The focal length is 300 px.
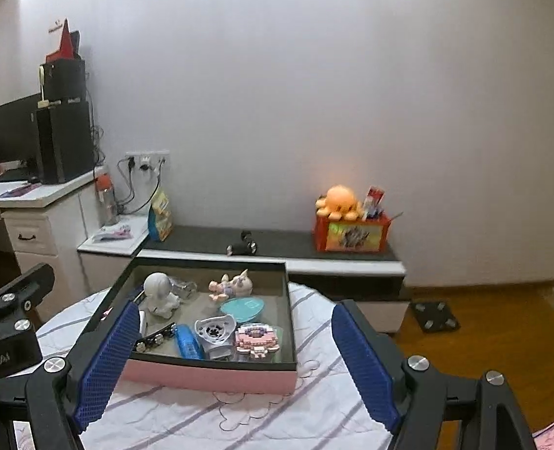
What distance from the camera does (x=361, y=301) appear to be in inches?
48.23

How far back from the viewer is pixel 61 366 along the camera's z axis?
6.3cm

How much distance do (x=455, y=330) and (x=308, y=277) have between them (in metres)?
0.959

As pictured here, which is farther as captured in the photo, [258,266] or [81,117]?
[81,117]

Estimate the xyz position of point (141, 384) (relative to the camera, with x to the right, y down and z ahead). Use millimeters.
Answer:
(-165, 205, 317)

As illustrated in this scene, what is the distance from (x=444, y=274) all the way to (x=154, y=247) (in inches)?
65.02

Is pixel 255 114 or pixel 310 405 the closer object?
pixel 310 405

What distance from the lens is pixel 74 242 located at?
44.50 inches

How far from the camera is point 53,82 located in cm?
94.8

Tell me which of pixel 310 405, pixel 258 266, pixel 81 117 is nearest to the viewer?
pixel 310 405

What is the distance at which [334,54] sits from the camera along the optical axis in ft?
3.938

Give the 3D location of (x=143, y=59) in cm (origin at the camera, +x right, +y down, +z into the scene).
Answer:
(-61.3, -80.1, 118.4)

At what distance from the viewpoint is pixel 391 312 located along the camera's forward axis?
1.256m

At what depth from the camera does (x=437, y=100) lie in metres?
1.270

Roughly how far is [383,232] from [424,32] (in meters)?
1.018

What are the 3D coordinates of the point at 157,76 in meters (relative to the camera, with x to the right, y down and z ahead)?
(-0.544, -0.711, 1.222)

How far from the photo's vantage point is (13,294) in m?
0.098

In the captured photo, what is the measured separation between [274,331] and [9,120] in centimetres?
177.0

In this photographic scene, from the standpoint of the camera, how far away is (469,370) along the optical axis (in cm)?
111.6

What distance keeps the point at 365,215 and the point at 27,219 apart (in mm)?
1491

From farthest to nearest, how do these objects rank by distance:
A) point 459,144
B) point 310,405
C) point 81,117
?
point 459,144 > point 81,117 > point 310,405

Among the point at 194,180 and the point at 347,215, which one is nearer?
the point at 347,215

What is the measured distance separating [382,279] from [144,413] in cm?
112.2
